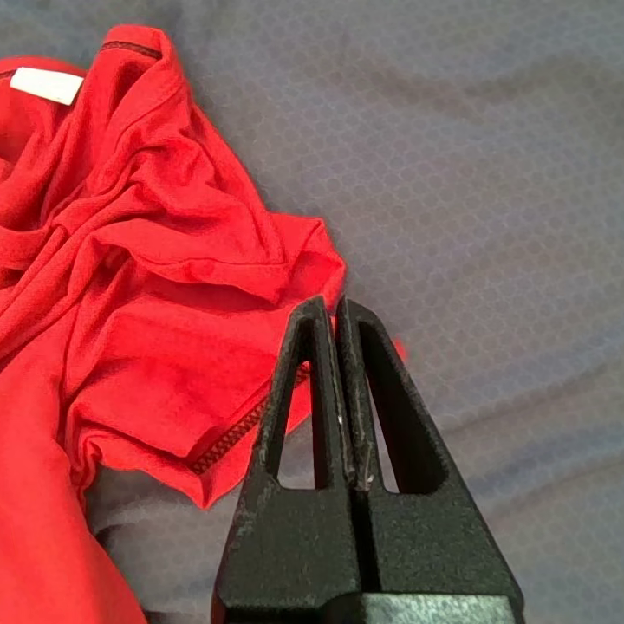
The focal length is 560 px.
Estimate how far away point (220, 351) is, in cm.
24.9
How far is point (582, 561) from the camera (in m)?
0.244
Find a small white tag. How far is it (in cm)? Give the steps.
Position in the image: (47, 86)
Edges: (14, 73), (77, 92)
Apparent span = √((77 - 14)² + (92 - 73)²) = 66 px
Actual span ≈ 3.1 cm
Distance = focal length × actual span / apparent span = 560 × 3.1 / 66 = 26.3 cm
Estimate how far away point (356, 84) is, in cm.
26.9
